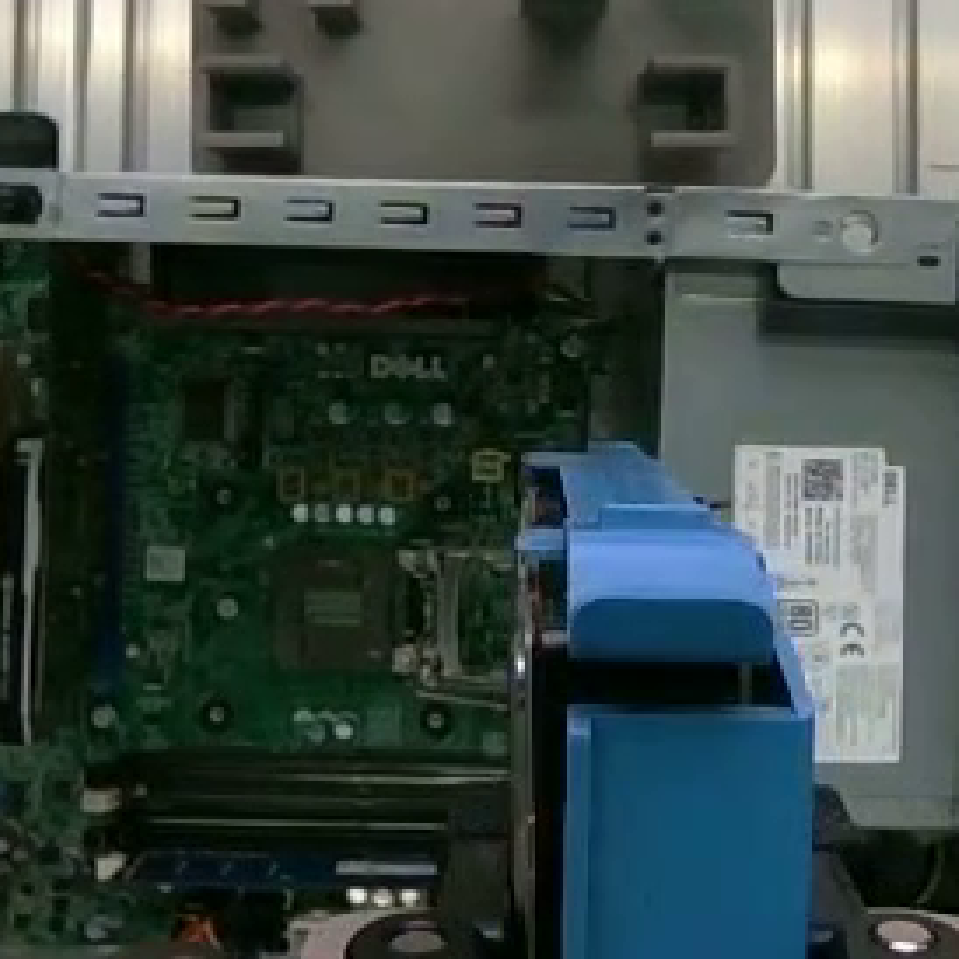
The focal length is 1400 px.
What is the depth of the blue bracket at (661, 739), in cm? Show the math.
Real size ≈ 2.0 cm
Edge pixels: (565, 748), (809, 726)
Apparent size = √((809 − 565)² + (748 − 726)²) = 245 px
Distance from the camera = focal length × real size / apparent size = 1400 × 2.0 / 245 = 11.4 cm
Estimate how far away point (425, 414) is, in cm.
48.0
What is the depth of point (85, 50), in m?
0.50
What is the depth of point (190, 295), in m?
0.34
